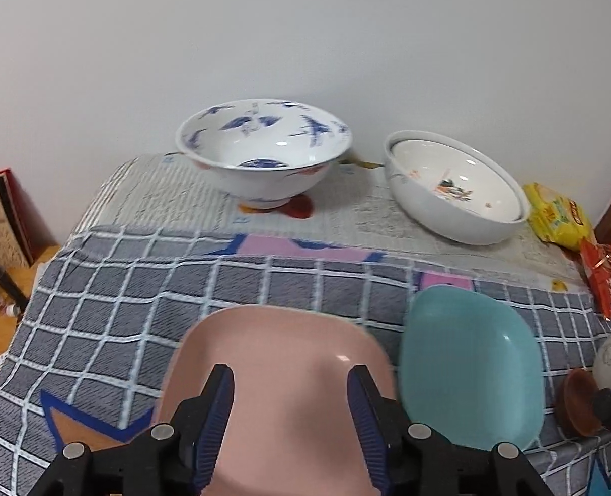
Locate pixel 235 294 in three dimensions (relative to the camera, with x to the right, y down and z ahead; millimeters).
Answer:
(-55, 36, 237)

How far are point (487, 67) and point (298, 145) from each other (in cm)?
30.0

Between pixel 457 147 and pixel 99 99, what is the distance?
1.710ft

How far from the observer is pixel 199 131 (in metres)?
0.325

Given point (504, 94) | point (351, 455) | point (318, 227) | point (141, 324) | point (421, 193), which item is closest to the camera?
point (351, 455)

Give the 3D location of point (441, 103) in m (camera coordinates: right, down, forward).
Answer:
(0.192, -0.211, 0.376)

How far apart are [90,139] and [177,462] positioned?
500 mm

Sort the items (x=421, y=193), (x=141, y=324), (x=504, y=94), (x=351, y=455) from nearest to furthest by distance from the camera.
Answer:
1. (x=351, y=455)
2. (x=141, y=324)
3. (x=421, y=193)
4. (x=504, y=94)

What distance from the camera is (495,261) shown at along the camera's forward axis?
318 millimetres

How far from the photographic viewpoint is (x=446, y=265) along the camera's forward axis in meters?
0.295

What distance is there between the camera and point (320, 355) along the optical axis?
205 mm

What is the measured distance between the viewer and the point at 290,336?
211 millimetres

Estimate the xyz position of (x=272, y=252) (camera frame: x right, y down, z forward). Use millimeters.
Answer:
(-30, 4, 275)

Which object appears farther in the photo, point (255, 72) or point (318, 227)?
point (255, 72)

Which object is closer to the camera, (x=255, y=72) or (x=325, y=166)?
(x=325, y=166)

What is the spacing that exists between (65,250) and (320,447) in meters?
0.307

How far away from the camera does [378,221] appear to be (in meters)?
0.345

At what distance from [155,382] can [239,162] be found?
0.274 metres

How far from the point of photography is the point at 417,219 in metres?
0.326

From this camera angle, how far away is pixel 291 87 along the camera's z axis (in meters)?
0.369

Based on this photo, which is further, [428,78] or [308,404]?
[428,78]

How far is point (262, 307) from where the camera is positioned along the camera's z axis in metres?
0.212

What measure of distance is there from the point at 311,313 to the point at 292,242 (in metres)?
0.098
